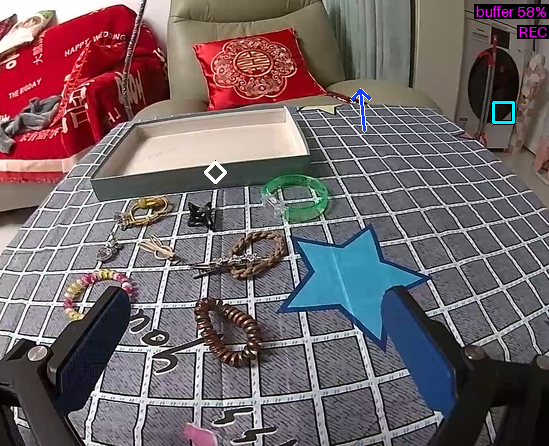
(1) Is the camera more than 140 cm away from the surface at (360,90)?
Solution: No
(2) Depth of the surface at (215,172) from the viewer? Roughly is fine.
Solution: 35 cm
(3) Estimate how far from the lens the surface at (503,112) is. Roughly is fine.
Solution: 140 cm
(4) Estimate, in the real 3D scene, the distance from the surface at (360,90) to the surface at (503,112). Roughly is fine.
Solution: 129 cm
